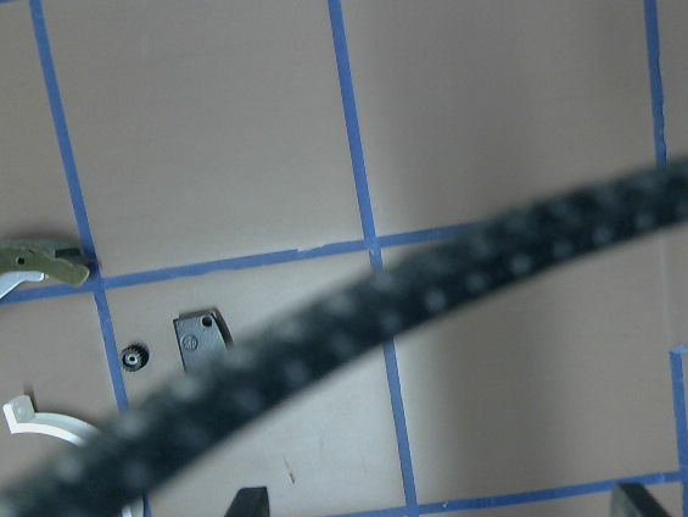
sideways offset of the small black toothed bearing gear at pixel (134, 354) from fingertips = Left 23.7 centimetres.
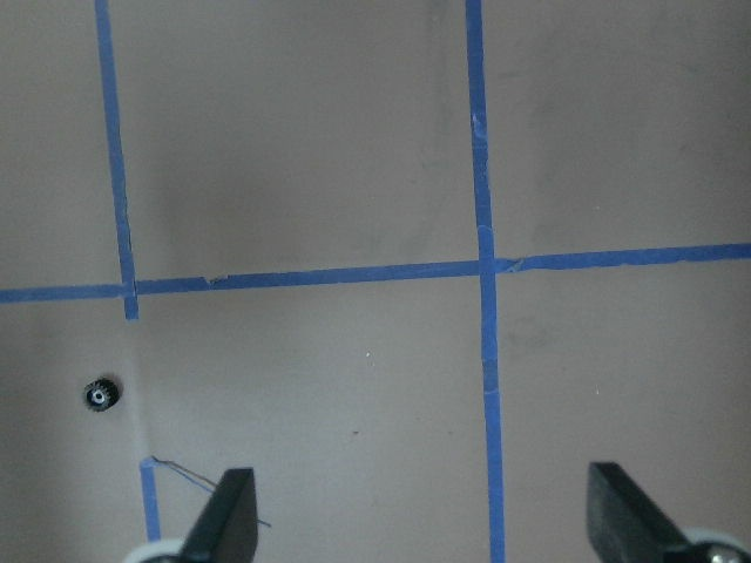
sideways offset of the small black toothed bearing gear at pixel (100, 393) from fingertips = Left 20.8 centimetres.
